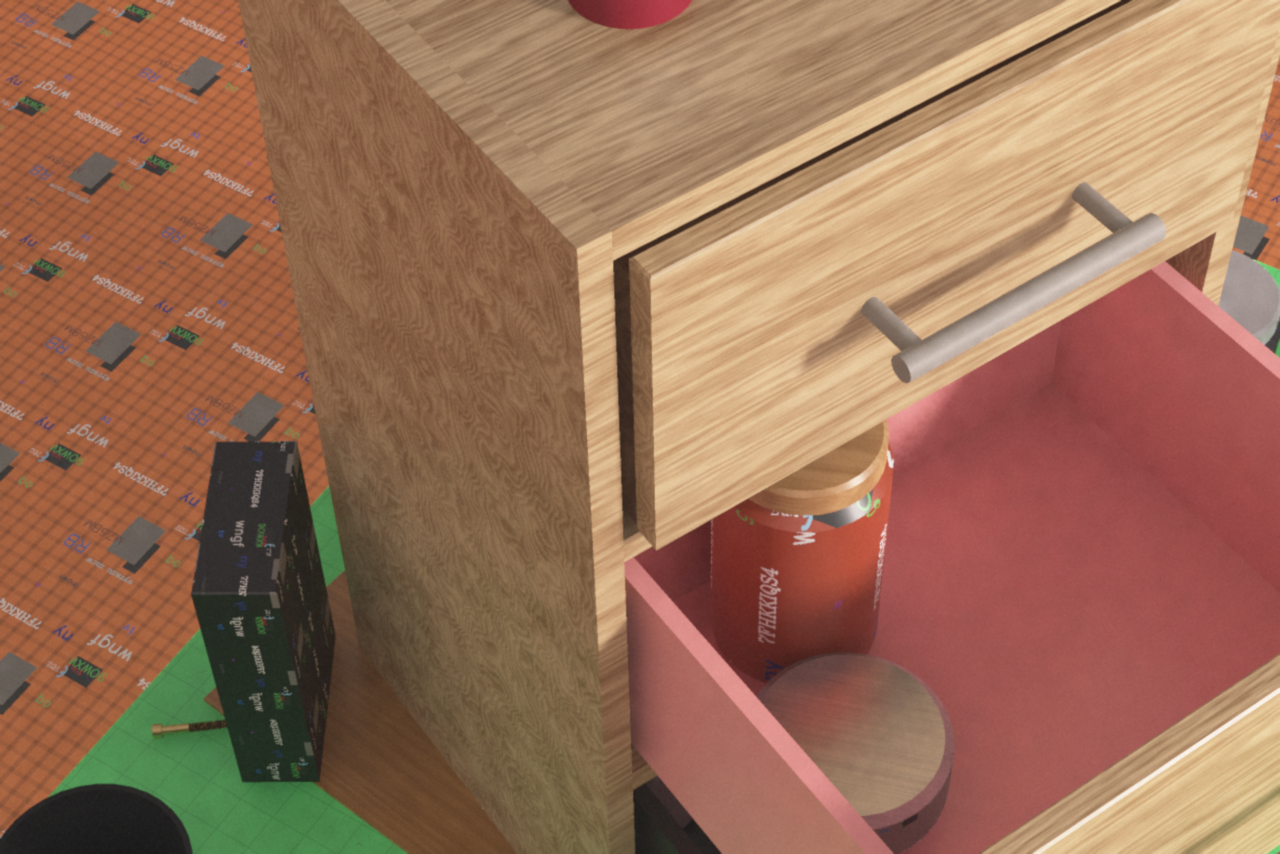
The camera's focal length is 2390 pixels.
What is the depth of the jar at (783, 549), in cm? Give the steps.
True span ≈ 7.0 cm
Edges: (711, 549), (884, 551)
Apparent span = √((884 - 711)² + (551 - 549)²) = 173 px
Distance = focal length × true span / apparent span = 2390 × 7.0 / 173 = 96.7 cm
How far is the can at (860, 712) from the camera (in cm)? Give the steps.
True span ≈ 8.2 cm
Edges: (812, 657), (943, 806)
Apparent span = √((943 - 812)² + (806 - 657)²) = 198 px
Distance = focal length × true span / apparent span = 2390 × 8.2 / 198 = 99.0 cm
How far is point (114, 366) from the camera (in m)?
2.368
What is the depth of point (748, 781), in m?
0.906
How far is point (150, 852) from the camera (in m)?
1.105
